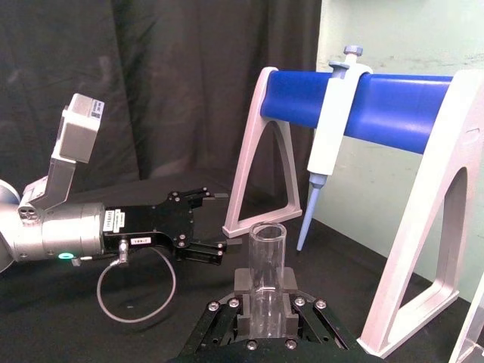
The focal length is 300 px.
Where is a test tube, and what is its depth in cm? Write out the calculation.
Position in the image: (266, 230)
Edges: (252, 280), (283, 280)
Size in the image = 283 - 252 = 31 px
Real size: about 1.5 cm
Distance = focal length * real size / size in the image = 300 * 1.5 / 31 = 14.5 cm
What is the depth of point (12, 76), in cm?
56.4
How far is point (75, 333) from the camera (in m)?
0.335
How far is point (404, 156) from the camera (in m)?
0.705
